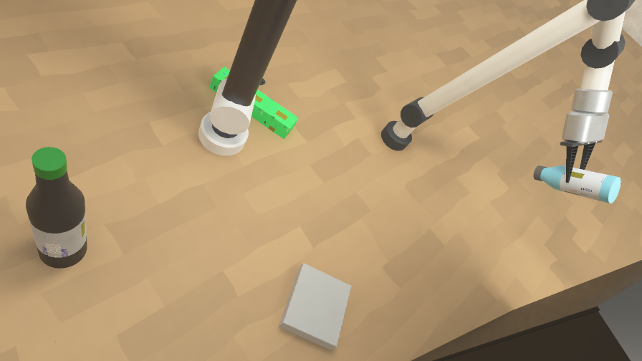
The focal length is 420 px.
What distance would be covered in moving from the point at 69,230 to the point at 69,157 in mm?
220

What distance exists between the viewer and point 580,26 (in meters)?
0.67

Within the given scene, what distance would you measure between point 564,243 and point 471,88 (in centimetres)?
55.8

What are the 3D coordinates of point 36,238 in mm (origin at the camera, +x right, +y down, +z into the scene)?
(-359, 73, 524)

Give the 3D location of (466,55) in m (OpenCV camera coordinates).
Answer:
(0.508, -0.435, 1.448)

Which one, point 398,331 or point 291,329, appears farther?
point 398,331

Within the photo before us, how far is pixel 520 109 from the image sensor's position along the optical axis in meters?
1.40

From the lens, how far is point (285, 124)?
2.829 ft

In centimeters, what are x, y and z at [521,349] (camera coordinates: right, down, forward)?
(20.9, 17.6, 43.3)

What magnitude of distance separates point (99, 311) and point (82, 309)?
2.1cm

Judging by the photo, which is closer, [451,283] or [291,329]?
[291,329]

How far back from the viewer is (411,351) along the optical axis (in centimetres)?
74.4

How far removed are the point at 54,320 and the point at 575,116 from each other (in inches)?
34.36

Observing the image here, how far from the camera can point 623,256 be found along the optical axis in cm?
118.2

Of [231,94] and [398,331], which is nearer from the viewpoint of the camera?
[231,94]

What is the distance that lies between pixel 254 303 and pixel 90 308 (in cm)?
23.3

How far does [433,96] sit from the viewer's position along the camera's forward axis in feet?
2.94

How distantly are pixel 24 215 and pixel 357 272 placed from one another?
1.792 ft

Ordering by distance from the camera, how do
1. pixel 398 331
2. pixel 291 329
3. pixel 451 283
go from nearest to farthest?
1. pixel 291 329
2. pixel 398 331
3. pixel 451 283

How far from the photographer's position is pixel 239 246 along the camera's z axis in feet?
2.35

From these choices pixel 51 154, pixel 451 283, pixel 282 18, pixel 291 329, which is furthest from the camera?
pixel 451 283

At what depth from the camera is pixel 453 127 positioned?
1.18m

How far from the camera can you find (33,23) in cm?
78.8
